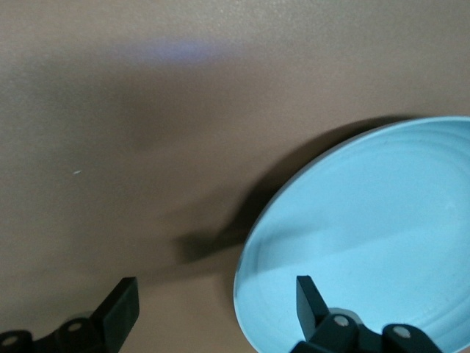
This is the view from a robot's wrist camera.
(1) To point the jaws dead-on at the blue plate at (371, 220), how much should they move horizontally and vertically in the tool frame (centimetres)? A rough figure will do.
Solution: right: 9 centimetres / up: 3 centimetres
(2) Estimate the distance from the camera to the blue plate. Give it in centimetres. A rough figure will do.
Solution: roughly 17 centimetres
